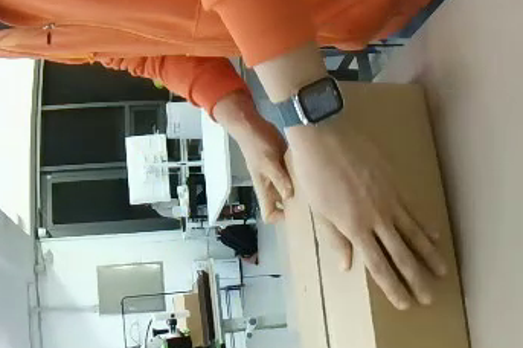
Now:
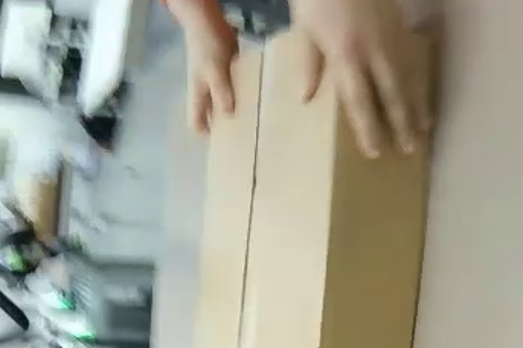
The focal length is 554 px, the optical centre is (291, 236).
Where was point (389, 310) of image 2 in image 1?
[439, 322]
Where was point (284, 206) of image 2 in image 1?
[337, 256]
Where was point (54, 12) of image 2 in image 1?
[168, 138]
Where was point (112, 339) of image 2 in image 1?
out of view
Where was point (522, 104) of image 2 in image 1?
[493, 116]
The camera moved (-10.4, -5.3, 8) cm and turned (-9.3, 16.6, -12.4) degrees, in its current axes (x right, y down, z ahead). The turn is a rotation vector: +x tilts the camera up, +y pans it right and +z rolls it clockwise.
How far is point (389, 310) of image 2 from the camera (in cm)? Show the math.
In image 1: (439, 322)
Lens distortion: small
Without the rotation = (439, 322) rotated by (9.3, -16.6, 12.4) degrees = (264, 242)
Shift in x = 264 − 389 = -125 px
Pixels from centre = 264 − 291 = -27 px
Depth = (focal length × move right − pixels from centre × move ahead) ÷ shift = (554 × (-10.4) − (-27) × 8) ÷ (-125) = (-5761.6 − (-216)) ÷ (-125) = -5545.6 ÷ (-125) = 44.4 cm
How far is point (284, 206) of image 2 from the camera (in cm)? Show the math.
In image 1: (337, 256)
Lens distortion: small
Without the rotation = (337, 256) rotated by (9.3, -16.6, 12.4) degrees = (180, 157)
Shift in x = 180 − 284 = -104 px
Pixels from centre = 180 − 291 = -111 px
Depth = (focal length × move right − pixels from centre × move ahead) ÷ shift = (554 × (-10.4) − (-111) × 8) ÷ (-104) = (-5761.6 − (-888)) ÷ (-104) = -4873.6 ÷ (-104) = 46.9 cm
